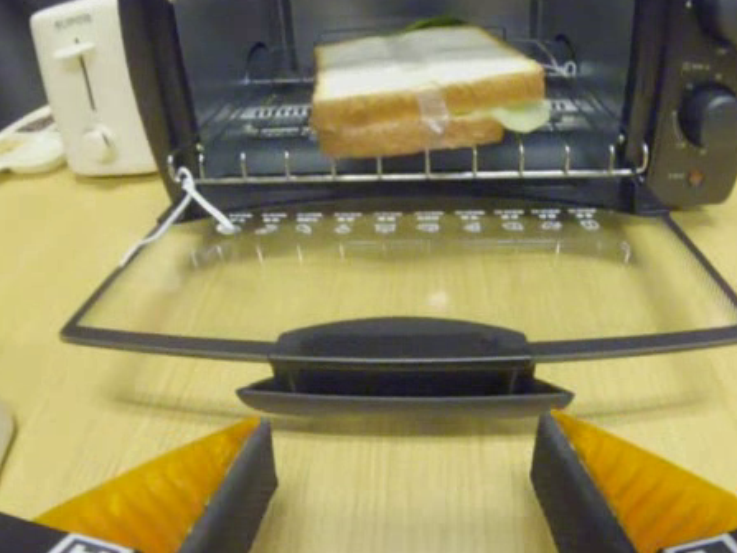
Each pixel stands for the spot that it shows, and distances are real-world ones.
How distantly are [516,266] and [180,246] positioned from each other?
0.188 meters

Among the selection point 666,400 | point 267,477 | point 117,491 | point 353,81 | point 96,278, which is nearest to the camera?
point 117,491

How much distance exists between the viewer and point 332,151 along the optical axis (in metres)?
0.226

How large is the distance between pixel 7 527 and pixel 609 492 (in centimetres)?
12.3

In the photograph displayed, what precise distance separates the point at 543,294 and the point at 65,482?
0.225 m

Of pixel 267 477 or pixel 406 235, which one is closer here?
pixel 267 477

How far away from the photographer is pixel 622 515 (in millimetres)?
92

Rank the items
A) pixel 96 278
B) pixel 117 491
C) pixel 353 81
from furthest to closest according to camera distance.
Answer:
1. pixel 96 278
2. pixel 353 81
3. pixel 117 491

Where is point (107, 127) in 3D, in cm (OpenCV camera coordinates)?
(-19.6, -12.1, 35.4)

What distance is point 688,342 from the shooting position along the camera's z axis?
0.517 feet

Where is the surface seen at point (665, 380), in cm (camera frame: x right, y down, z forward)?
(11.8, 5.1, 19.1)

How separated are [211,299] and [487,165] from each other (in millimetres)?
161

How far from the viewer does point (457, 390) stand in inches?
6.47

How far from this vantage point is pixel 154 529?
0.093m

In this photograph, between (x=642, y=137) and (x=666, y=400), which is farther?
(x=642, y=137)

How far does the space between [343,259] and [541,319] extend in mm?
107

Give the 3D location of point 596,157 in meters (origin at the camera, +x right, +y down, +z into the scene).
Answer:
(0.123, -0.072, 0.267)

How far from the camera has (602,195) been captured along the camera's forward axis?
284 millimetres

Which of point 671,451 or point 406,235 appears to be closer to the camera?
point 671,451

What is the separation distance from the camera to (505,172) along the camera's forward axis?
266mm

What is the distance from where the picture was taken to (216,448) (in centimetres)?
13.5

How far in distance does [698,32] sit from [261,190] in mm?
249

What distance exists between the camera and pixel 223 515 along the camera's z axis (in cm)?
10.5
